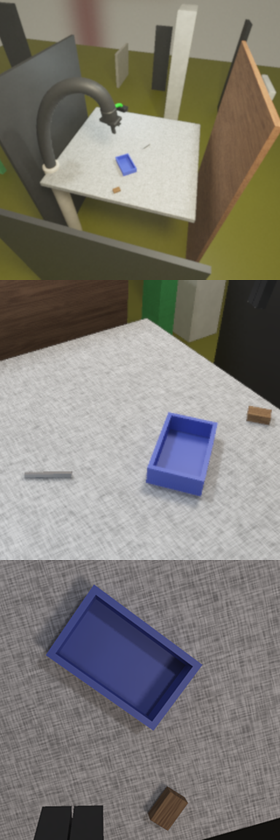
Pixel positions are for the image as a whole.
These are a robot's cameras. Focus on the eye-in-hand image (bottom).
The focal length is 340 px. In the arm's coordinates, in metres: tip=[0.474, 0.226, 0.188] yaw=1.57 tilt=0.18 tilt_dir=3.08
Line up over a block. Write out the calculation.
Block: pixel (167, 808)
Going straight down, the gripper lands at: (91, 699)
Offset right in the picture ≈ 0.084 m
Offset up in the picture ≈ -0.122 m
Picture right, in the arm's axes = (cos(yaw), sin(yaw)) = (cos(1.57), sin(1.57)) = (0.001, 1.000)
Picture up, in the arm's axes = (-sin(yaw), cos(yaw)) = (-1.000, 0.001)
Move = offset right · picture right + offset up · picture up = 0.084 · (0.001, 1.000) + (-0.122) · (-1.000, 0.001) = (0.122, 0.084) m
Target = tip + move = (0.474, 0.226) + (0.122, 0.084) = (0.596, 0.310) m
Length of the move = √(0.122² + 0.084²) = 0.148 m
Lined up before moving (within 0.02 m)? 0.148 ≥ 0.02, so no
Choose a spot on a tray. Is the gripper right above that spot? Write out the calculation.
Tray: pixel (123, 658)
Going straight down, the gripper lands at: (91, 699)
Offset right in the picture ≈ 0.036 m
Offset up in the picture ≈ 0.045 m
Picture right, in the arm's axes = (cos(yaw), sin(yaw)) = (cos(1.57), sin(1.57)) = (0.001, 1.000)
Picture up, in the arm's axes = (-sin(yaw), cos(yaw)) = (-1.000, 0.001)
Move = offset right · picture right + offset up · picture up = 0.036 · (0.001, 1.000) + 0.045 · (-1.000, 0.001) = (-0.045, 0.036) m
Target = tip + move = (0.474, 0.226) + (-0.045, 0.036) = (0.429, 0.262) m
Length of the move = √((-0.045)² + 0.036²) = 0.058 m
Lined up (within 0.02 m)? 0.058 ≥ 0.02, so no
